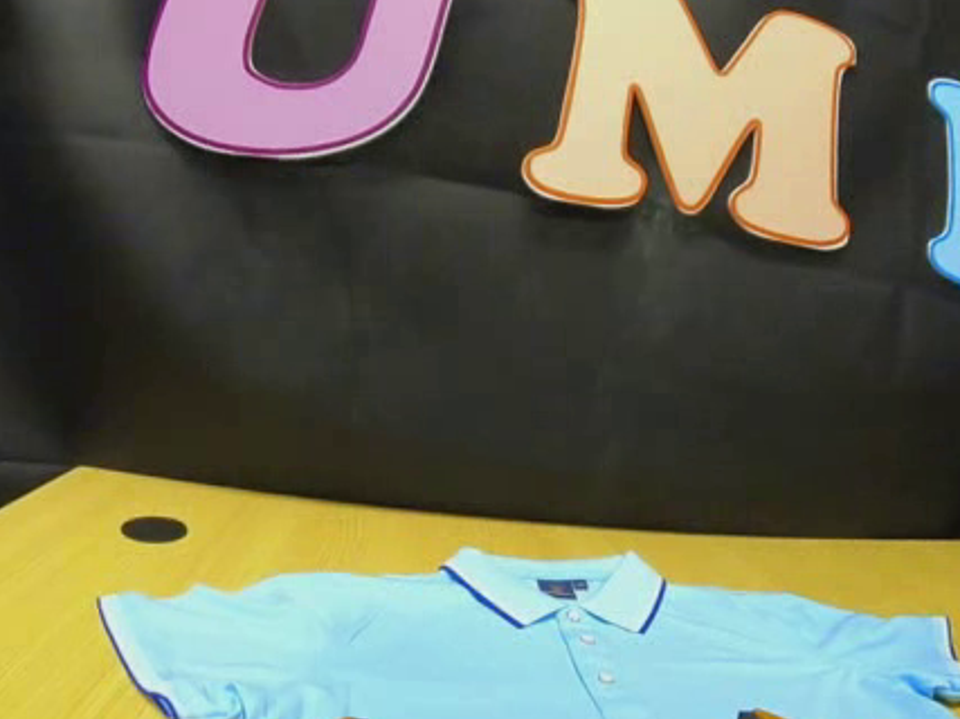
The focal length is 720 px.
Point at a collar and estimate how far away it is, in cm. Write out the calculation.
Pixel: (621, 598)
Endpoints: (463, 588), (663, 594)
Size in the image = √((663 - 463)² + (594 - 588)²) = 200 px
Real size ≈ 13.9 cm
Depth = focal length · real size / size in the image = 720 · 13.9 / 200 = 50.0 cm
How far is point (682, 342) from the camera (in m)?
0.651
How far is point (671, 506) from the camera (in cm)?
69.7
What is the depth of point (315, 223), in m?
0.570
